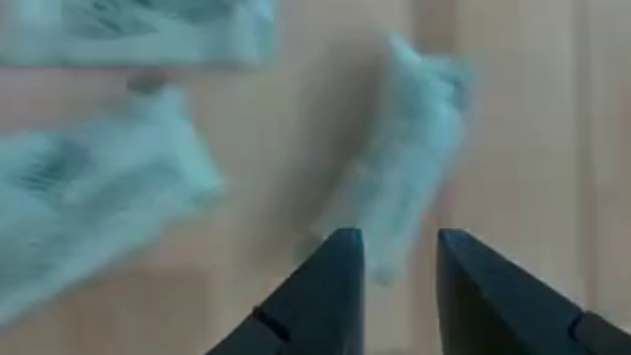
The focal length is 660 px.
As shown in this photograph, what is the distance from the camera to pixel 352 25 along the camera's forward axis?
0.469 feet

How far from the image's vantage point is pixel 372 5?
144 millimetres

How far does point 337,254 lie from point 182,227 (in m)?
0.048

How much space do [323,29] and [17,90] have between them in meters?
0.061

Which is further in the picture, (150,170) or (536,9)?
(536,9)

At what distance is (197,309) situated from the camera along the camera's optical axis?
13.4 centimetres

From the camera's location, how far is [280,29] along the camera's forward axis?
0.139 m

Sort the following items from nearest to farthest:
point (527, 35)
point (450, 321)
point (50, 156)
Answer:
point (450, 321) < point (50, 156) < point (527, 35)

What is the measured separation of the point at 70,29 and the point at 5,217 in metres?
0.036

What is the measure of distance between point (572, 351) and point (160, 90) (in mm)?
89

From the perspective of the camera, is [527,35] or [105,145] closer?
[105,145]

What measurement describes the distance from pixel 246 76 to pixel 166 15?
20 millimetres

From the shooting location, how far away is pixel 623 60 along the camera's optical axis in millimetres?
160

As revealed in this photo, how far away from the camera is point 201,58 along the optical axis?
132 millimetres

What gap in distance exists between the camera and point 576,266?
0.156 m

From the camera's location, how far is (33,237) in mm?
119

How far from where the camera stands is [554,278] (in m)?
0.155

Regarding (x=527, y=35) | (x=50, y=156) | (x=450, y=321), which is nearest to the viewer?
(x=450, y=321)

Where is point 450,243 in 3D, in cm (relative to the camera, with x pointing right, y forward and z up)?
(2.1, 10.2, -1.0)

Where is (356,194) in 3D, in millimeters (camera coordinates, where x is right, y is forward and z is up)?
(8, 133, -3)

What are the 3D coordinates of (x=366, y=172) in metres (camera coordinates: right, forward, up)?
(0.010, 0.133, 0.001)

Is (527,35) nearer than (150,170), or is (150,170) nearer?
(150,170)

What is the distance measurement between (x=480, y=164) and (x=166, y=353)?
0.078 metres
